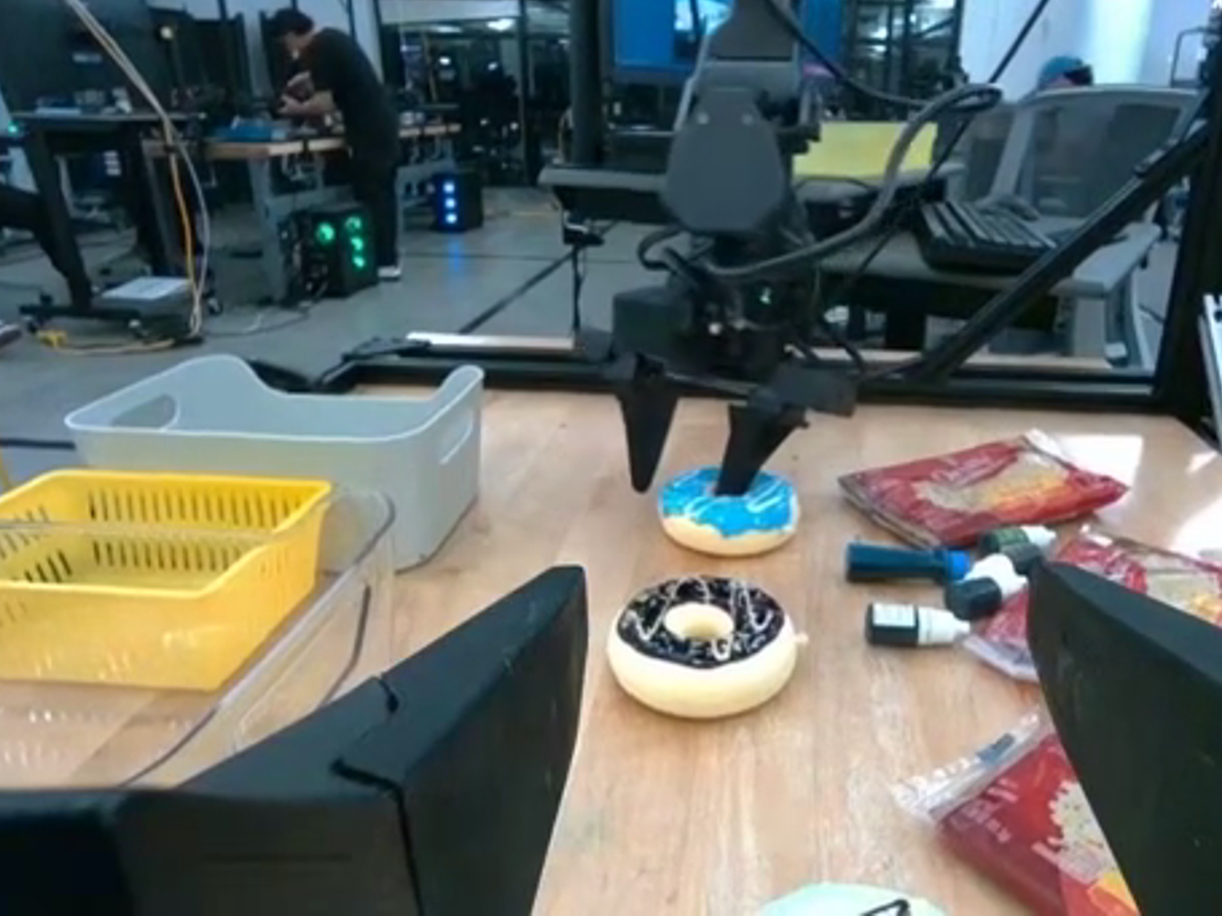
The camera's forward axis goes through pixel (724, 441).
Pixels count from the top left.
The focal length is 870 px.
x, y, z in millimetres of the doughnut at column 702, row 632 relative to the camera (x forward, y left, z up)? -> 397, 10, -87
